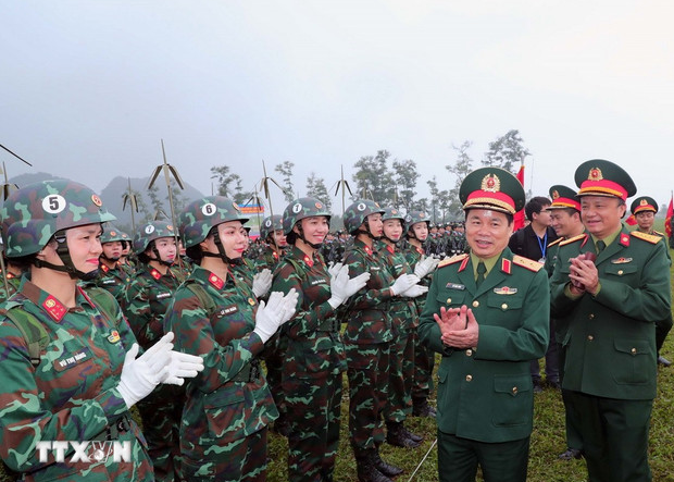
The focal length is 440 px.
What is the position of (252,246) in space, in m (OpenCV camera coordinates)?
(-4.15, 0.27, 21.95)

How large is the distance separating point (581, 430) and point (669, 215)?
26621 millimetres

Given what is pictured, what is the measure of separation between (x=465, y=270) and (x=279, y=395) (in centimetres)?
441

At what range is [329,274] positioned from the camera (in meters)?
4.86

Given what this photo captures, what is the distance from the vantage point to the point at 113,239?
6.47m

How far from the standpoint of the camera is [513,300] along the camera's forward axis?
2.86m

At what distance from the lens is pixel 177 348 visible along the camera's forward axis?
2.96 metres

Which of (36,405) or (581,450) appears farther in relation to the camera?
(581,450)

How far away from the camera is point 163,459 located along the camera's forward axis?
4903 millimetres

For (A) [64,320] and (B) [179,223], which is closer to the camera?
(A) [64,320]

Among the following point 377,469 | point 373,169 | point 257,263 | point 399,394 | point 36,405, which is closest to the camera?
point 36,405

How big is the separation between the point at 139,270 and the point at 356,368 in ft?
10.8

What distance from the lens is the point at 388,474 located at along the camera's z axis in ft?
15.8

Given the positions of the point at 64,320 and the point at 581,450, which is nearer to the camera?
the point at 64,320

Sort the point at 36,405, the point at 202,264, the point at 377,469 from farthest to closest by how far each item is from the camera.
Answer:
the point at 377,469 > the point at 202,264 > the point at 36,405

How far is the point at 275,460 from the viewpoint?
212 inches

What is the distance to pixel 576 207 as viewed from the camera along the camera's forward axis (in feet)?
19.0

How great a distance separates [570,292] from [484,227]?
116 cm

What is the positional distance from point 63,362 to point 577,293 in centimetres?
346

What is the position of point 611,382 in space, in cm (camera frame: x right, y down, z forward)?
(205, 105, 330)

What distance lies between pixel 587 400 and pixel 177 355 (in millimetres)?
3134

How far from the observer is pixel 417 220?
826cm

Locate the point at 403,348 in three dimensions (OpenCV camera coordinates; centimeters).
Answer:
(87, 139, 574)
